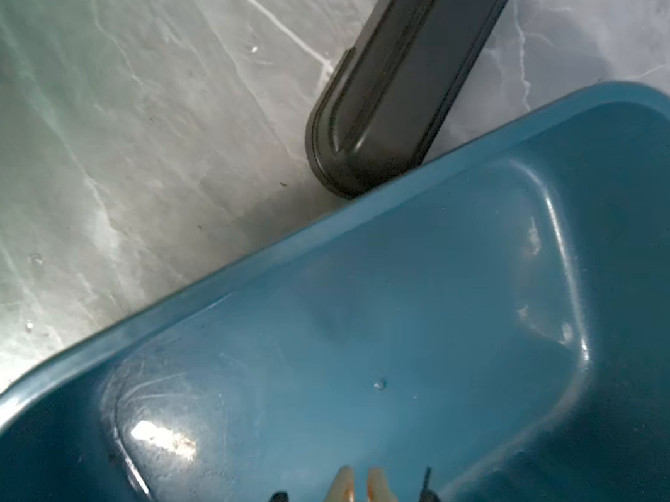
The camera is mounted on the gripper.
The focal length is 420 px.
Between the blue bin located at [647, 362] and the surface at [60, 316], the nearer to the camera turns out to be the surface at [60, 316].
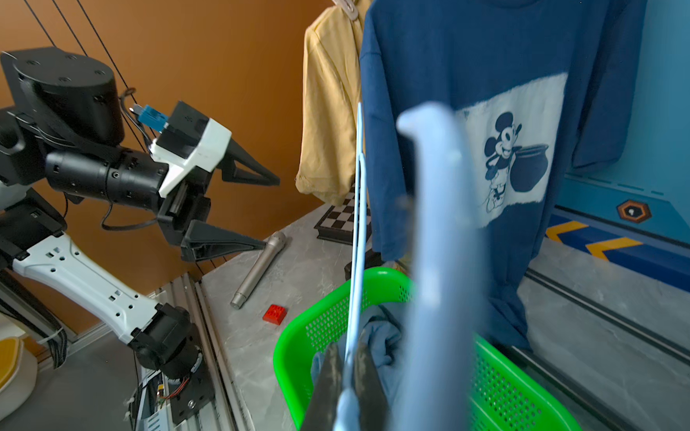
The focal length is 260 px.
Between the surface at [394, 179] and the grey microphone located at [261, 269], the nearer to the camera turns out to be the surface at [394, 179].
